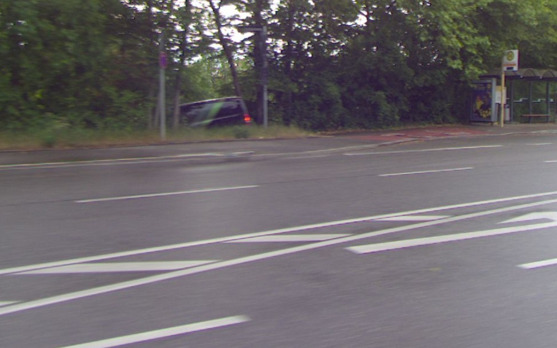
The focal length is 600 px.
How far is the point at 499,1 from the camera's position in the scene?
27556 mm

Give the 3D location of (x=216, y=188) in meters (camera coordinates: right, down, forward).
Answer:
(-0.97, 0.21, 9.54)

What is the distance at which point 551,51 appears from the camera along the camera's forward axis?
31138mm

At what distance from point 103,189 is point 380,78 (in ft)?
60.9

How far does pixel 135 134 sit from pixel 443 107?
17834 millimetres

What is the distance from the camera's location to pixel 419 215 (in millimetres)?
7917

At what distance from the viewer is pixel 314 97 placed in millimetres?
25777

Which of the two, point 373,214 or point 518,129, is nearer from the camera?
point 373,214

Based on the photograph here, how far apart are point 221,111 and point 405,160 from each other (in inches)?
344

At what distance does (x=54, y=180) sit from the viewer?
33.0 feet

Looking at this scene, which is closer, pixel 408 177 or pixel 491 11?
pixel 408 177

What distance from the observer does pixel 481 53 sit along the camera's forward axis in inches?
1225

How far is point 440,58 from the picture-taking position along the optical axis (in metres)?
27.1

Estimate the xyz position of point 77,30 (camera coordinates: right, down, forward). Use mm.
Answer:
(-5300, -3619, 15647)

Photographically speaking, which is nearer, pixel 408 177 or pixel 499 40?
pixel 408 177

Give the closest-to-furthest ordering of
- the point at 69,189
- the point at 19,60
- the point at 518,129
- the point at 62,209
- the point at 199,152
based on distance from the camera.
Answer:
the point at 62,209
the point at 69,189
the point at 199,152
the point at 19,60
the point at 518,129

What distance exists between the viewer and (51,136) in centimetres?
1441

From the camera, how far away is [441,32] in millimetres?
28068

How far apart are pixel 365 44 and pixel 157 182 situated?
17232mm

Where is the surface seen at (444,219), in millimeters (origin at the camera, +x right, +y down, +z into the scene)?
(2095, 539, 7713)

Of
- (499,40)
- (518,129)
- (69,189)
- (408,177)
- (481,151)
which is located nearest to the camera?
(69,189)

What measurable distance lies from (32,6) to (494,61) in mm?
24682

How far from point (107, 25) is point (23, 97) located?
2.97 metres
